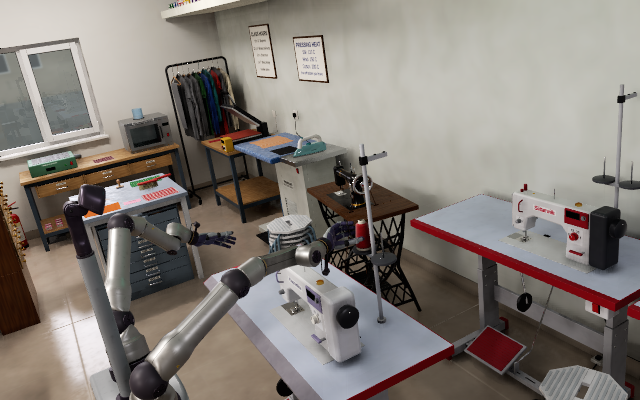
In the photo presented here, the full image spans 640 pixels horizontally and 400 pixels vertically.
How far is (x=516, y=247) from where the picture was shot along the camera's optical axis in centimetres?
253.0

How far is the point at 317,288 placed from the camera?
1909 mm

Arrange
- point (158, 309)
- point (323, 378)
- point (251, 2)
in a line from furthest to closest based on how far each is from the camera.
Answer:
point (251, 2)
point (158, 309)
point (323, 378)

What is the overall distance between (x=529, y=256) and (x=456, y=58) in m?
1.308

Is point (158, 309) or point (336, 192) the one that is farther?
point (158, 309)

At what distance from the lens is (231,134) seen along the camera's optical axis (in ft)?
18.279

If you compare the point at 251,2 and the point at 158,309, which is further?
the point at 251,2

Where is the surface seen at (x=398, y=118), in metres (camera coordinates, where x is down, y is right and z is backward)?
(-0.578, 0.557, -3.795)

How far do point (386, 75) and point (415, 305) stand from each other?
1607 mm

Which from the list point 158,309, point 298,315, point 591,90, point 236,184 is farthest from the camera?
point 236,184

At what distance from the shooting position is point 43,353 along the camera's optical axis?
12.024 feet

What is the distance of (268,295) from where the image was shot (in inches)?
95.50

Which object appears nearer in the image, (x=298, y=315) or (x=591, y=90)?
(x=298, y=315)

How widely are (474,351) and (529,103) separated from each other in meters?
1.352

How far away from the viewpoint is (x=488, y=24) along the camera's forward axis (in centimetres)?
286.6

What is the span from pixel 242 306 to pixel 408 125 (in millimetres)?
1931

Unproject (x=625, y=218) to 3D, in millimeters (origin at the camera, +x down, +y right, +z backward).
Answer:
(86, 1424, -2492)

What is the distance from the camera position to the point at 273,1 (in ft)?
16.256

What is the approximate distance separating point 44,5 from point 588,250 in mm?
5586

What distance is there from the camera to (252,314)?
2.289 meters

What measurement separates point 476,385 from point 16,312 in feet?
10.835

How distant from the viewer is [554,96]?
8.654ft

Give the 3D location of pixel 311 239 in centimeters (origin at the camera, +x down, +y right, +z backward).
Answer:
(25.6, -5.5, -346.6)
